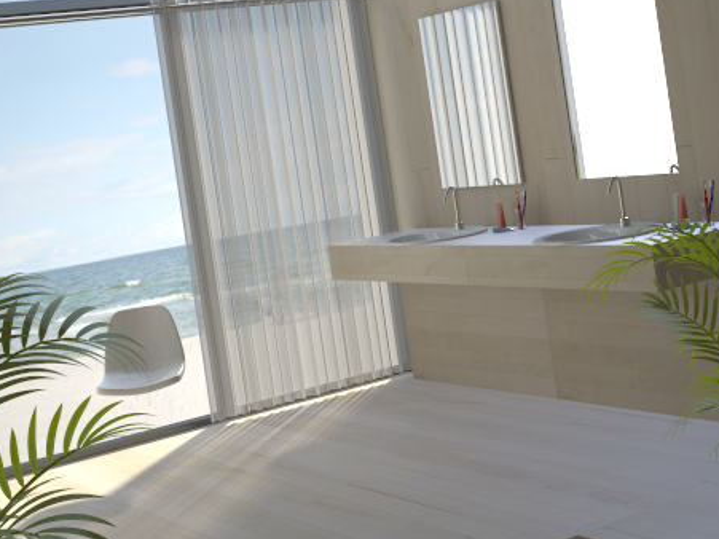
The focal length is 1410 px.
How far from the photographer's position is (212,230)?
7015 millimetres

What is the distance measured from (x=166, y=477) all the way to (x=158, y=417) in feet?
37.3

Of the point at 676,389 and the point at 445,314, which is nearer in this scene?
the point at 676,389

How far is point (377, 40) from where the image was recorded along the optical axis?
24.5 ft

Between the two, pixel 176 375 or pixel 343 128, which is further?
pixel 343 128

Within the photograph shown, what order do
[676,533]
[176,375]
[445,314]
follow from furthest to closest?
[445,314] → [176,375] → [676,533]

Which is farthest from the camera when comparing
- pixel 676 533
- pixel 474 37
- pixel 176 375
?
pixel 474 37

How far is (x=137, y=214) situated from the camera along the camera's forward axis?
56.2ft

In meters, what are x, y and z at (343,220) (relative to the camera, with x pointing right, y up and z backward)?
(-0.08, 0.26, -7.38)

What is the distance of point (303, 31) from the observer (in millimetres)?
7261

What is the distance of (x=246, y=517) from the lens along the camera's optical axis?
5.31 m

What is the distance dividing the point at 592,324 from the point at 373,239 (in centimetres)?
142

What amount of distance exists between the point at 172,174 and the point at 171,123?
10.4 meters

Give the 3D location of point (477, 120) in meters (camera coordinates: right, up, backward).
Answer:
(0.57, 0.72, -6.79)

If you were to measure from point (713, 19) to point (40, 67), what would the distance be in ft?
41.0

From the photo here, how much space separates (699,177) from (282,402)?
256cm

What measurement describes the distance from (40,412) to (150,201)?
2.75m

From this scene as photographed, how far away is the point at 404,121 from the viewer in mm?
7386

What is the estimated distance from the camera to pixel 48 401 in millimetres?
16956

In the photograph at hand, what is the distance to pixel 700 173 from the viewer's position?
5603 mm

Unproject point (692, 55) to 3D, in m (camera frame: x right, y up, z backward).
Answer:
(1.33, 0.85, -5.51)

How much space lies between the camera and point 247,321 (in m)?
7.07

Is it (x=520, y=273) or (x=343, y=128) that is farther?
(x=343, y=128)
